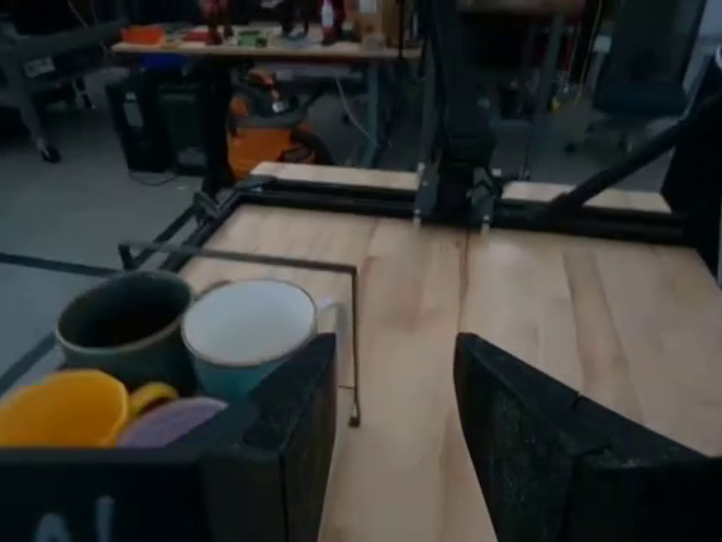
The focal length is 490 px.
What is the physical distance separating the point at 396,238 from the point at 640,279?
34.5cm

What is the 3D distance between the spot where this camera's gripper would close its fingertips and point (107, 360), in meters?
0.317

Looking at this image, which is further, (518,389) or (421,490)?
(421,490)

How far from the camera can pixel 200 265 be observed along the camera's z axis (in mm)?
700

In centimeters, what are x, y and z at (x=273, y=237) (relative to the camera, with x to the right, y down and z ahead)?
(-13.8, -5.3, 76.2)

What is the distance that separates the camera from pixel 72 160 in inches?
140.74

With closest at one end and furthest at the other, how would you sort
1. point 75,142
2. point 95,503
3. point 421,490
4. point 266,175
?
point 95,503 → point 421,490 → point 266,175 → point 75,142

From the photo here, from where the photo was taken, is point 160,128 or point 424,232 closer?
point 424,232

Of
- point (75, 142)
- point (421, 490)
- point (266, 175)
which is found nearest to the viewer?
point (421, 490)

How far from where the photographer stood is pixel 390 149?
11.261 feet

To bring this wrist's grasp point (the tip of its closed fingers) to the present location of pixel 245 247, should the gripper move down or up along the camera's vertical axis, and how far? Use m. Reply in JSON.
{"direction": "up", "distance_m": 0.055}

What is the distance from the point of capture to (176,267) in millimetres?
692

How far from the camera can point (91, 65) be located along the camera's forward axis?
4082mm

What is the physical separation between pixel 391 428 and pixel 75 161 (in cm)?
386.0

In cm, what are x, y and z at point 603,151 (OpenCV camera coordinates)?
(160.8, -79.2, 322.0)

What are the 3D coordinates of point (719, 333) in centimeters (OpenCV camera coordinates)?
(42.5, 7.4, 57.2)

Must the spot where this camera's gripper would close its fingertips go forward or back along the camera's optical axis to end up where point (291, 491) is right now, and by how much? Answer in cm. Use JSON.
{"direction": "back", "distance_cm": 4.8}

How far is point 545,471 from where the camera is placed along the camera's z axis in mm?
68

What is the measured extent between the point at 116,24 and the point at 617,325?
4.745 meters

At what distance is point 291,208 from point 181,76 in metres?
2.973

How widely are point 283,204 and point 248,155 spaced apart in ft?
8.204

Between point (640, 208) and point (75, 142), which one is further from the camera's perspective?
point (75, 142)

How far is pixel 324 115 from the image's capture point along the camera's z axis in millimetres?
3995

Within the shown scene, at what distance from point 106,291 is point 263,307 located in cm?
15.7

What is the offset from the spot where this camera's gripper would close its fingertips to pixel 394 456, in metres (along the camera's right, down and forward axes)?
(0.021, 0.149, 0.332)

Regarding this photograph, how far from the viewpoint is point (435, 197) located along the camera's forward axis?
2.585ft

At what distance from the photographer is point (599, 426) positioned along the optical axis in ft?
0.214
